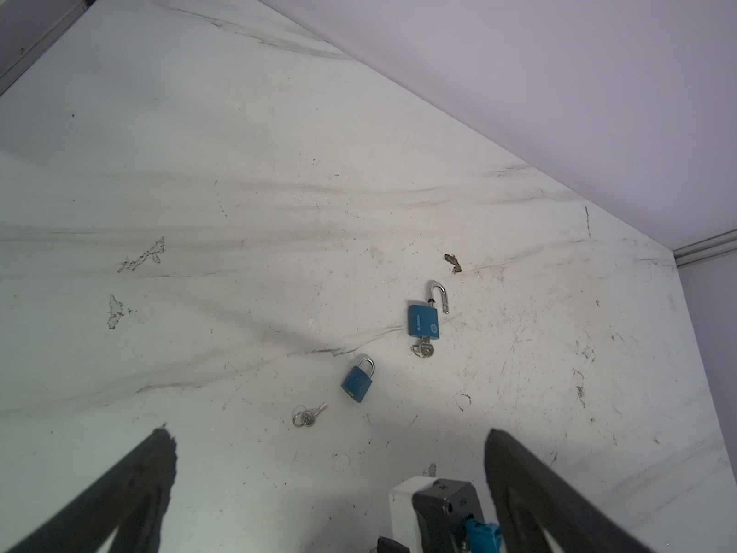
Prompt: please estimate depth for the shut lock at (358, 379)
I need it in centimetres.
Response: 32.2 cm

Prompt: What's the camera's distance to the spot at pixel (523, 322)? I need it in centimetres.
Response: 47.9 cm

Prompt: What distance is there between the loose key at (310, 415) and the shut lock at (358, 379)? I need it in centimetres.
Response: 5.8 cm

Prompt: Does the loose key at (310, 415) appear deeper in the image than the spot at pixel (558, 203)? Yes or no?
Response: no

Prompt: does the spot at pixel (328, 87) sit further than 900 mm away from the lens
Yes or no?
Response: no

